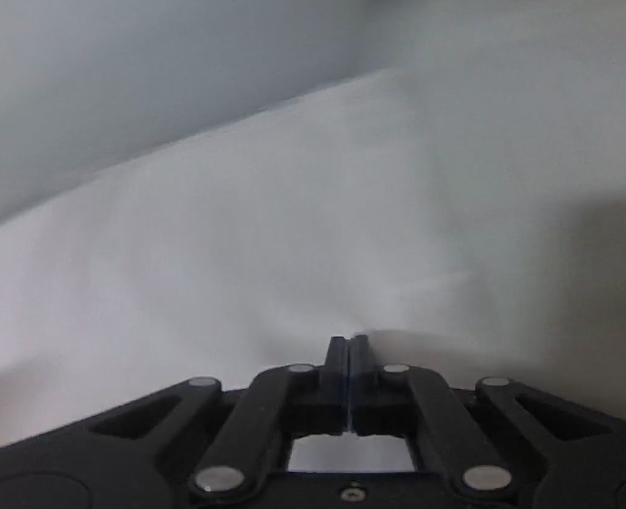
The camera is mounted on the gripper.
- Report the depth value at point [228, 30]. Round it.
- Maybe 29cm.
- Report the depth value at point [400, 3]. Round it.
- I'd say 25cm.
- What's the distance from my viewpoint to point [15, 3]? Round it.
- I'd estimate 30cm.
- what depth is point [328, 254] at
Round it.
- Close to 18cm.
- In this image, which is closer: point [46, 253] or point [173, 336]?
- Point [173, 336] is closer.
